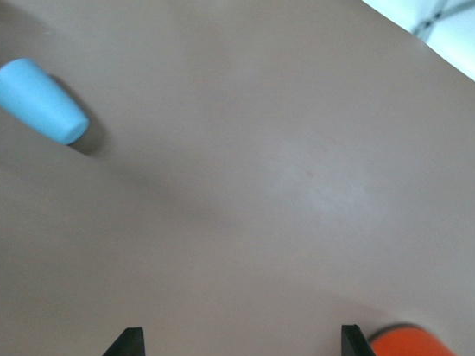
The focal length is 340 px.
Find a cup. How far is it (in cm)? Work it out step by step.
Location: (38, 101)
Opposite edges: (24, 122), (55, 82)
Apparent size = sqrt((55 - 24)**2 + (122 - 82)**2) = 51 px
Physical size ~ 6.5 cm
Depth = focal length * physical size / apparent size = 340 * 6.5 / 51 = 43.3 cm
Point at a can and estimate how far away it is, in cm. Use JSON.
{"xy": [419, 350], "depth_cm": 52.7}
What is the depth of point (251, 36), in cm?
51.6
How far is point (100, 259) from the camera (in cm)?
54.7
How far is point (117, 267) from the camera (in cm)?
55.1
